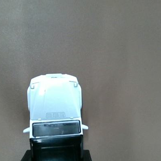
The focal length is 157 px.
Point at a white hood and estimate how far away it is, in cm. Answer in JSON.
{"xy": [54, 101], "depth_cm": 14.2}
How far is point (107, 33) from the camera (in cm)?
17.4
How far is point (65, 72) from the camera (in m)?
0.175
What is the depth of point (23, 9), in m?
0.164
